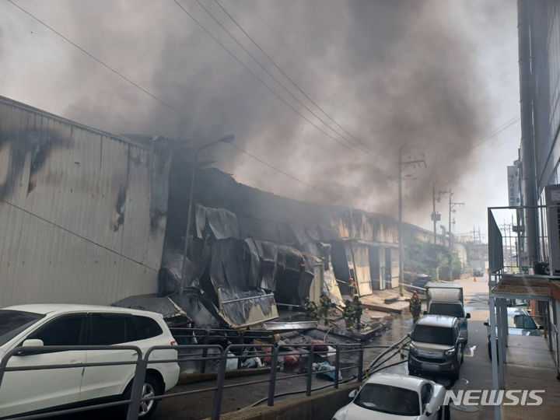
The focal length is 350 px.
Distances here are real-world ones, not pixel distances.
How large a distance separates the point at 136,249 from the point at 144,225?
76 cm

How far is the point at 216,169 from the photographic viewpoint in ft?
46.7

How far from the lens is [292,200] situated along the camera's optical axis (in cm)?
1925

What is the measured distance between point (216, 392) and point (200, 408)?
4.14 feet

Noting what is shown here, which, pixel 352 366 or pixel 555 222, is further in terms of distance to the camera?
pixel 352 366

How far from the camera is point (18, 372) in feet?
10.3

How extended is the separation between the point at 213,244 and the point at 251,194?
436 cm

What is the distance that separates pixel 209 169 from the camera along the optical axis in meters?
13.9

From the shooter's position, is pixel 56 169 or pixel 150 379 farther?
pixel 56 169

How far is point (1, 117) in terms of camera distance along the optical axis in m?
8.07

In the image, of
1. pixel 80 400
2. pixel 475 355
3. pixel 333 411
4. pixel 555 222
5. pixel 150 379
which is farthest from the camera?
pixel 475 355

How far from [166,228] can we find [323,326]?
21.9ft

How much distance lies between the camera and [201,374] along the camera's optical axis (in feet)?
20.2

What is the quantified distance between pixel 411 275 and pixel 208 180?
81.5 feet

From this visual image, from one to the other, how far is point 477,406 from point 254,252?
28.3 ft

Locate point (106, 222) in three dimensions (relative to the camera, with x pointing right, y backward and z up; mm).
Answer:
(-4962, -10031, -346)

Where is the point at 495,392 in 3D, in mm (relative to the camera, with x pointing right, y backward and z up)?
(2981, -4832, -2519)

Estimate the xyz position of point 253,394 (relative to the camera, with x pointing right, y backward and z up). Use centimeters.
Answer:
(-45, -588, -311)

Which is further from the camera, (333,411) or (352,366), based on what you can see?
(352,366)

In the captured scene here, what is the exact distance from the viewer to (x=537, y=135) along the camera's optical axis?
42.2ft

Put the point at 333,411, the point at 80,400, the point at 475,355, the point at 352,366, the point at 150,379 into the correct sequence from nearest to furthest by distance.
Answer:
1. the point at 80,400
2. the point at 150,379
3. the point at 333,411
4. the point at 352,366
5. the point at 475,355

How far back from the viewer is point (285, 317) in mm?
13391

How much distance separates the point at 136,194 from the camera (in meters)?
10.8
